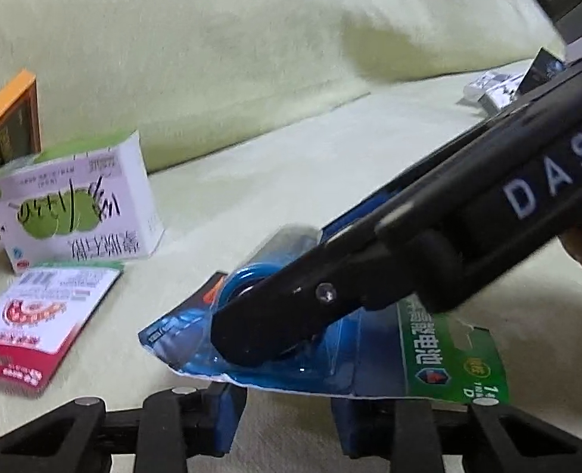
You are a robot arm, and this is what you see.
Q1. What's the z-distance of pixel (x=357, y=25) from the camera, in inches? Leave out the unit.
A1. 22.7

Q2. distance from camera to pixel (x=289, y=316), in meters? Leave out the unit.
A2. 0.104

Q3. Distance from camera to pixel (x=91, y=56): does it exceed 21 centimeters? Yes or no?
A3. yes

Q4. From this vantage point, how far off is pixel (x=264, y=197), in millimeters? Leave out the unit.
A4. 352

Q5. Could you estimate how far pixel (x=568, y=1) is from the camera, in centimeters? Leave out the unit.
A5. 12.1

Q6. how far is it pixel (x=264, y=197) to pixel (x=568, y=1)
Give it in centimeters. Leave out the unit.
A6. 26.7

